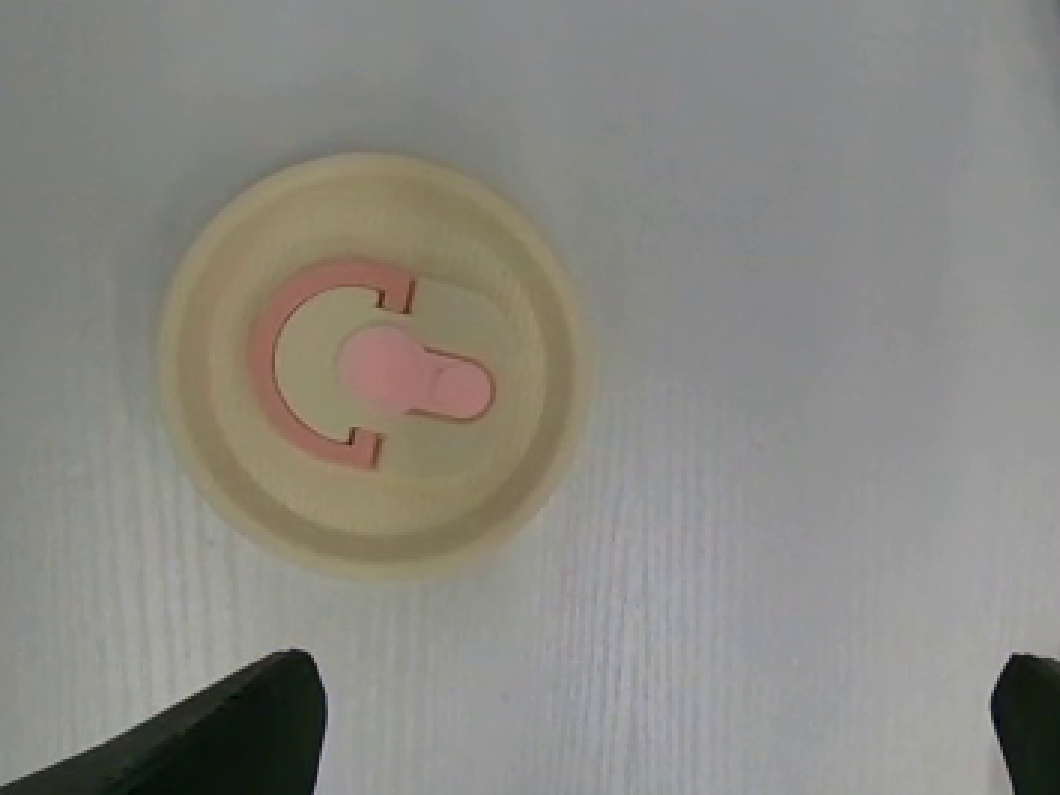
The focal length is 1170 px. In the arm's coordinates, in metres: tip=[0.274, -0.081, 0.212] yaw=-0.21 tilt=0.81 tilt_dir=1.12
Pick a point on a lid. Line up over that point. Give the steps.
Lid: at (374, 369)
Going straight down, the gripper lands at: (513, 541)
Error right in the picture ~ -0.038 m
Error up in the picture ~ 0.047 m
Picture right, in the arm's axes = (cos(yaw), sin(yaw)) = (cos(-0.21), sin(-0.21)) = (0.978, -0.208)
Picture up, in the arm's axes = (-sin(yaw), cos(yaw)) = (0.208, 0.978)
Move = error right * picture right + error up * picture up = -0.038 * (0.978, -0.208) + 0.047 * (0.208, 0.978) = (-0.027, 0.054) m
New position = tip + move = (0.274, -0.081) + (-0.027, 0.054) = (0.247, -0.027) m
Distance to move = sqrt((-0.027)**2 + 0.054**2) = 0.060 m
Already lined up (within 0.02 m)? 0.060 >= 0.02, so no
